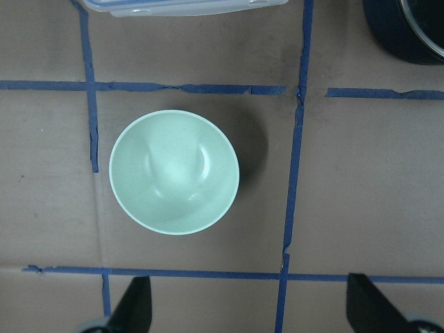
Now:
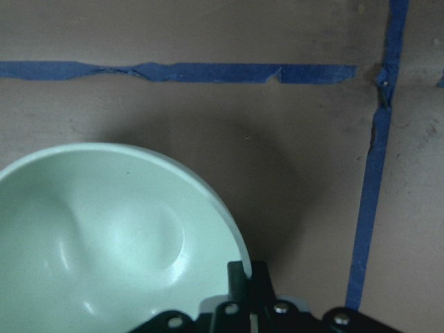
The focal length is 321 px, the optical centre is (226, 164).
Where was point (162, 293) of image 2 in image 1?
[192, 197]
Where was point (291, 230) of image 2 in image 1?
[257, 168]
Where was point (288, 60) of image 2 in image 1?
[254, 83]
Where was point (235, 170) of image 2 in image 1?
[229, 136]
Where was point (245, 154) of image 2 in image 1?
[233, 128]
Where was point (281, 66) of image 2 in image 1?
[250, 86]
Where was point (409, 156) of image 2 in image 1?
[314, 130]
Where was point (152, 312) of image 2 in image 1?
[187, 206]
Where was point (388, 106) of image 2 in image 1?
[302, 105]
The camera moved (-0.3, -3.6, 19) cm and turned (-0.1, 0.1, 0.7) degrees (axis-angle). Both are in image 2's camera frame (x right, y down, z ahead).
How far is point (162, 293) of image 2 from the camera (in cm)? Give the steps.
Match in image 1: (192, 197)
Lens distortion: small
With the camera's turn undone = (192, 197) rotated by (0.1, -0.1, -0.7) degrees = (192, 197)
Shift in y = 197 - 293 = -96 px
Pixels from centre = 197 - 164 = 33 px
Depth = (focal length * move down - pixels from centre * move ahead) / shift = (321 * (-3.6) - 33 * 19) / (-96) = (-1155.6 - 627) / (-96) = -1782.6 / (-96) = 18.6 cm
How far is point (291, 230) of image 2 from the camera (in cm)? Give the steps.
Match in image 1: (257, 168)
Lens distortion: small
With the camera's turn undone = (257, 168) rotated by (0.1, -0.1, -0.7) degrees = (256, 167)
Shift in y = 167 - 230 = -63 px
Pixels from centre = 167 - 164 = 3 px
Depth = (focal length * move down - pixels from centre * move ahead) / shift = (321 * (-3.6) - 3 * 19) / (-63) = (-1155.6 - 57) / (-63) = -1212.6 / (-63) = 19.2 cm
